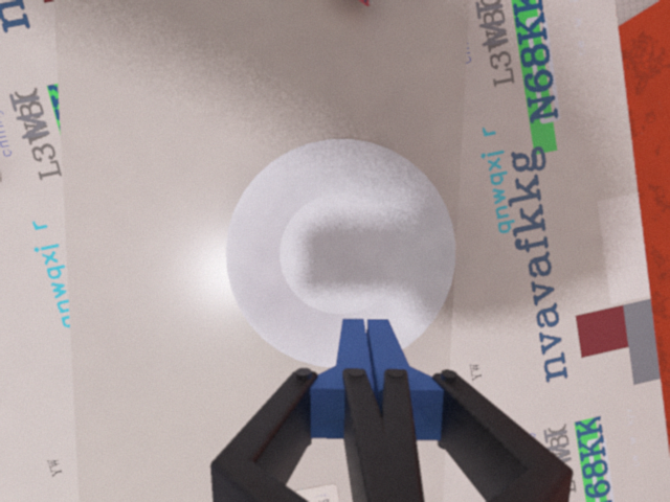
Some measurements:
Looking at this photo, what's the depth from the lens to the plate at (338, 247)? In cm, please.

24.4

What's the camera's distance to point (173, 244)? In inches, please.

9.5

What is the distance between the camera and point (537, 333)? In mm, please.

262

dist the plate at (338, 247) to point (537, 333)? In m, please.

0.154

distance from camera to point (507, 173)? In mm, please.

249

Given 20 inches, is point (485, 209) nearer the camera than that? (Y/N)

Y.

